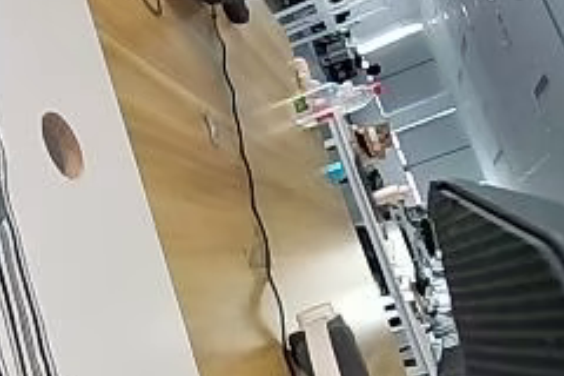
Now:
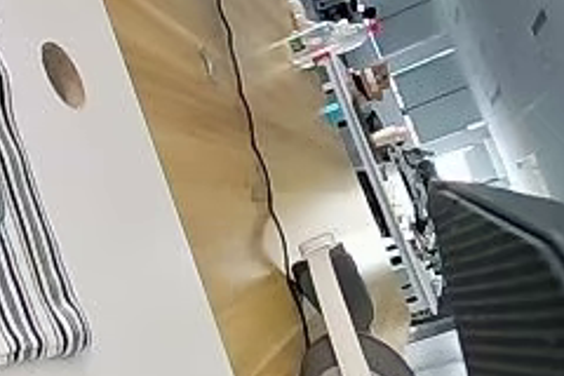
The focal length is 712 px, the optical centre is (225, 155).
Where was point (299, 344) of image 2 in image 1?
out of view
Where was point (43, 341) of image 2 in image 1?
out of view
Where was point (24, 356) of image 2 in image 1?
out of view
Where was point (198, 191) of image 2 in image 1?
[194, 261]
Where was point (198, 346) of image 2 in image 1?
out of view
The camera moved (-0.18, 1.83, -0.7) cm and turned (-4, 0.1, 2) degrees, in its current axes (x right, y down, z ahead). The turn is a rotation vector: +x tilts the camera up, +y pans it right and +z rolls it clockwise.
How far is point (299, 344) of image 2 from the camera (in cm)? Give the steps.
Same point in image 1: out of view, so can't triangulate
Depth by eye ≈ 76.1 cm
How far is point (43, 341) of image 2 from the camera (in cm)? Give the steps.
Same point in image 1: out of view, so can't triangulate
Depth by eye ≈ 32.8 cm
